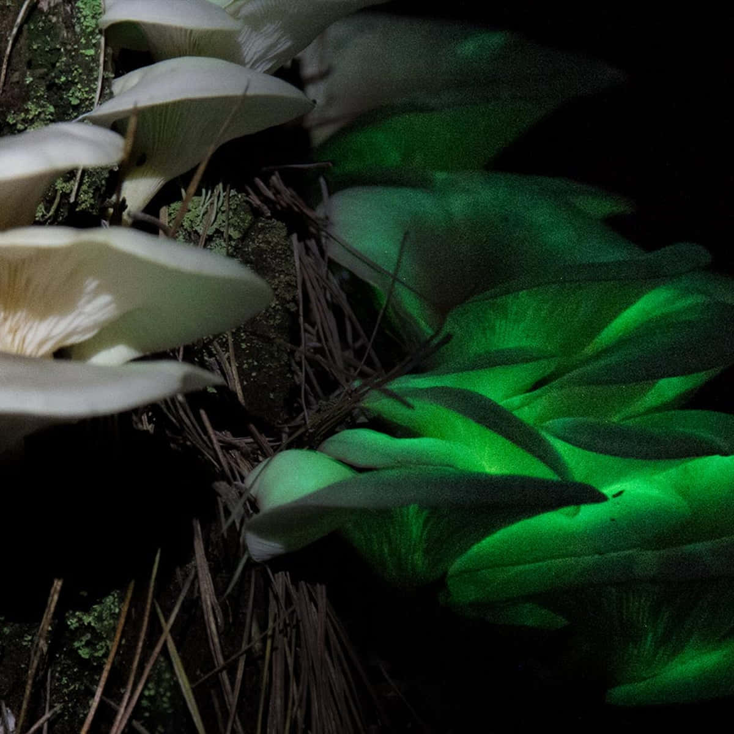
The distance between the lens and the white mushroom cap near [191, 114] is 45 cm.
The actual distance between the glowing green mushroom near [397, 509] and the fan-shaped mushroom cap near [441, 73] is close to 25 cm.
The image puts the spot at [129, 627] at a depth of 45 cm.
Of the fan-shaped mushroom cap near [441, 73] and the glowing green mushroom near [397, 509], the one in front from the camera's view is the glowing green mushroom.
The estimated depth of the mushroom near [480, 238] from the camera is 53 cm.
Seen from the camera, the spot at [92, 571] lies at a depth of 45 cm.
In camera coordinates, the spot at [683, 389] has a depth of 51 cm.
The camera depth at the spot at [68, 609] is 45 cm.
